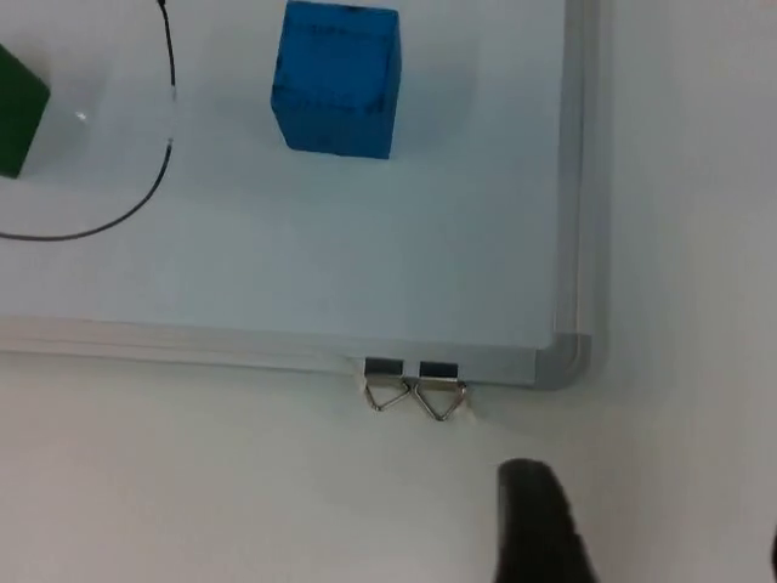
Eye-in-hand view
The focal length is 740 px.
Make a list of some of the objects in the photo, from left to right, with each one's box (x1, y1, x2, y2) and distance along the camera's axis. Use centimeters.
1. whiteboard: [0, 0, 565, 349], 34.8 cm
2. blue cube: [271, 1, 402, 159], 31.4 cm

